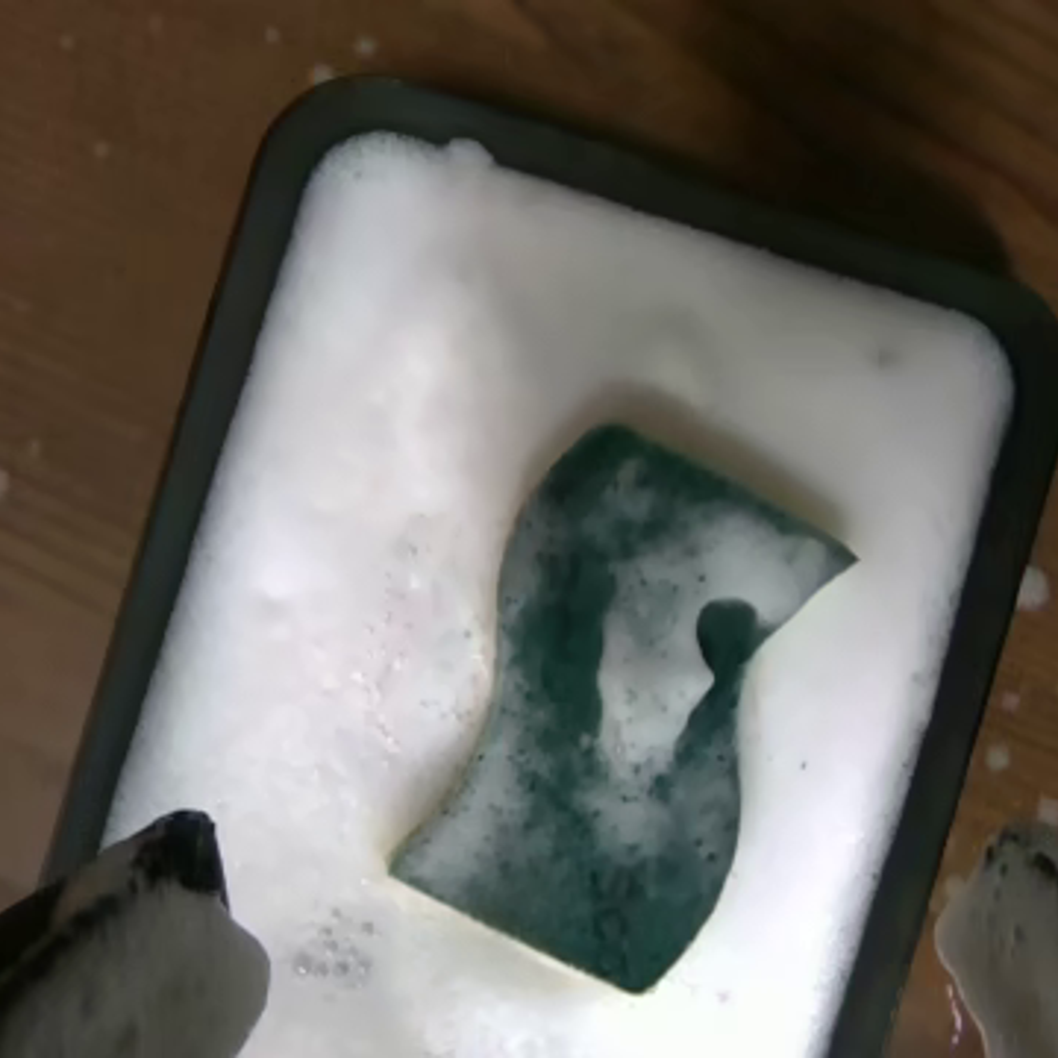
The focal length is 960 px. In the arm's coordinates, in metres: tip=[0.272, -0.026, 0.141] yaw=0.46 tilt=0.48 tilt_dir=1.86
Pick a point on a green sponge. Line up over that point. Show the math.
Green sponge: at (627, 706)
Spot straight below the gripper: (557, 693)
Error right in the picture ≈ 0.015 m
Error up in the picture ≈ -0.003 m
Picture right, in the arm's axes = (cos(yaw), sin(yaw)) = (cos(0.46), sin(0.46)) = (0.896, 0.444)
Picture up, in the arm's axes = (-sin(yaw), cos(yaw)) = (-0.444, 0.896)
Move = error right × picture right + error up × picture up = 0.015 × (0.896, 0.444) + (-0.003) × (-0.444, 0.896) = (0.015, 0.004) m
Target = tip + move = (0.272, -0.026) + (0.015, 0.004) = (0.287, -0.022) m
Length of the move = √(0.015² + 0.004²) = 0.016 m
Already lined up (within 0.02 m)? 0.016 < 0.02, so yes
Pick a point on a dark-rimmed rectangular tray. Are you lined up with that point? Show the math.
Dark-rimmed rectangular tray: at (216, 442)
Spot straight below the gripper: (557, 693)
Error right in the picture ≈ -0.077 m
Error up in the picture ≈ 0.056 m
Picture right, in the arm's axes = (cos(yaw), sin(yaw)) = (cos(0.46), sin(0.46)) = (0.896, 0.444)
Picture up, in the arm's axes = (-sin(yaw), cos(yaw)) = (-0.444, 0.896)
Move = error right × picture right + error up × picture up = -0.077 × (0.896, 0.444) + 0.056 × (-0.444, 0.896) = (-0.094, 0.016) m
Target = tip + move = (0.272, -0.026) + (-0.094, 0.016) = (0.178, -0.010) m
Length of the move = √((-0.094)² + 0.016²) = 0.095 m
Lined up (within 0.02 m)? 0.095 ≥ 0.02, so no
